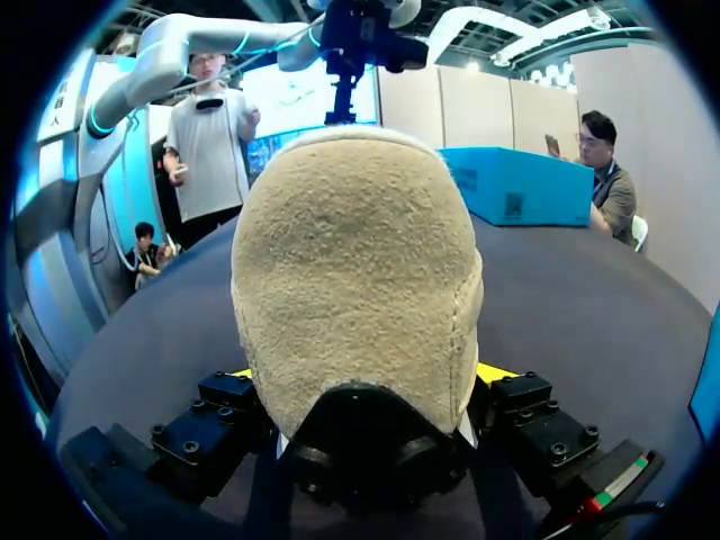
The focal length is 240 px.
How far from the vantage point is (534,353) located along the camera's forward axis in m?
0.13

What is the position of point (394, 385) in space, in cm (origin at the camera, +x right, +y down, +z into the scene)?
(0.5, 2.7, 5.5)

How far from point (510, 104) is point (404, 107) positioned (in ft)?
3.99

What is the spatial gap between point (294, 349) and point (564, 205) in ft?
1.76

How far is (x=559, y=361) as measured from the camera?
0.392 feet

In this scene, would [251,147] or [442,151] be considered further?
[251,147]

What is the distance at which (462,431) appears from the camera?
0.226 feet

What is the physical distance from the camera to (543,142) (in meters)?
1.81

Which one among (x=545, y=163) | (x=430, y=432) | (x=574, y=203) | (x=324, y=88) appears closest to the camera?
(x=430, y=432)

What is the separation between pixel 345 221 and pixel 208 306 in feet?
0.78

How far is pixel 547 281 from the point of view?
0.21 meters

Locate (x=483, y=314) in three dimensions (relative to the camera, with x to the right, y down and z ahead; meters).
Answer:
(0.087, 0.031, 0.177)

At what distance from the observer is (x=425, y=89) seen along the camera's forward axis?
1.62 metres

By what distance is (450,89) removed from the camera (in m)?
1.66

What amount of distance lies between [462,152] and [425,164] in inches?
19.38

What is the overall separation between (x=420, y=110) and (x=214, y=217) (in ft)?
6.04

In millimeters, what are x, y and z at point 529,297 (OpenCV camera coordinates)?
(144, 20, 188)

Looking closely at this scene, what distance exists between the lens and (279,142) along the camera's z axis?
171.0 cm

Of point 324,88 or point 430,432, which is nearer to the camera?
point 430,432

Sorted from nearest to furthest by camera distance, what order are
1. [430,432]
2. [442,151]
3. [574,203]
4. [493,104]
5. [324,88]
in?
[430,432]
[574,203]
[442,151]
[324,88]
[493,104]

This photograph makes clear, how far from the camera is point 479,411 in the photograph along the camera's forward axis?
2.92 inches

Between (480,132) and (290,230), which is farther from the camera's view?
(480,132)

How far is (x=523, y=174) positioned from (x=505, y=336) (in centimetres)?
33.1
